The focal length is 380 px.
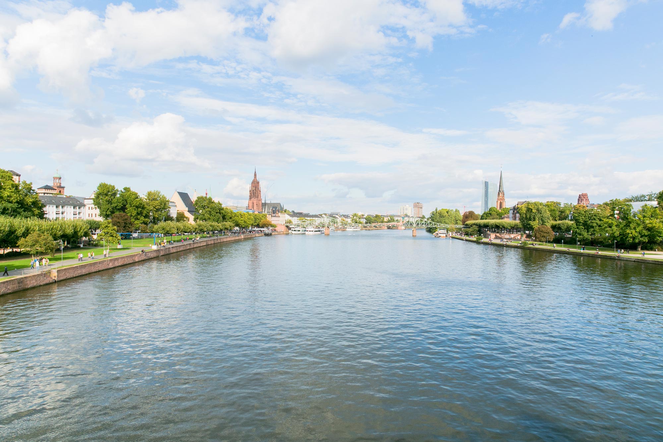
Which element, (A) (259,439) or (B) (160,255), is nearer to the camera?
(A) (259,439)

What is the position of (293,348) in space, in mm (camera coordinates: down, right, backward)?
(7205, -2148, -21641)

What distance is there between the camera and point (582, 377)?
59.6ft

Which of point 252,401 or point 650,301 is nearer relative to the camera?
point 252,401

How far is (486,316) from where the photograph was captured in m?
29.6

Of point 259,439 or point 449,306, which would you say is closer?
point 259,439

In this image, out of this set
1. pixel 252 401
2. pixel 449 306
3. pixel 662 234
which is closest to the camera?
pixel 252 401

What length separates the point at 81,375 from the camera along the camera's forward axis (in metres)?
17.8

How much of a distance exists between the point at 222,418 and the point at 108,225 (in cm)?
6646

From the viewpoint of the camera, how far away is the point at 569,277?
5019 cm

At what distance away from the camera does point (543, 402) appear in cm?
1575

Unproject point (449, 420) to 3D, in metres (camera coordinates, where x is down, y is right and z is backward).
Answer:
(7.49, 4.41, -14.32)

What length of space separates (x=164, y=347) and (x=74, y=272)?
3122cm

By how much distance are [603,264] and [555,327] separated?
156ft

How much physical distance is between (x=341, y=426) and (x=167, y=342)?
13.4m

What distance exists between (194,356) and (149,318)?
9.84 meters

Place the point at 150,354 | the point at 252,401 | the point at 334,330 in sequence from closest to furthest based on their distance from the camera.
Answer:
1. the point at 252,401
2. the point at 150,354
3. the point at 334,330

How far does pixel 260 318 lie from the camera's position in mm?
28312

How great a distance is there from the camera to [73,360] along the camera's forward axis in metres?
19.6

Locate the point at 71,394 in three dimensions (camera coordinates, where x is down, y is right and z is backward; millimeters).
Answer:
(7220, -10865, -15953)

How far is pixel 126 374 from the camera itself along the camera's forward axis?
1802 centimetres

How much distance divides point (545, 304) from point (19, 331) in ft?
133

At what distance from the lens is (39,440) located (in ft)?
42.0
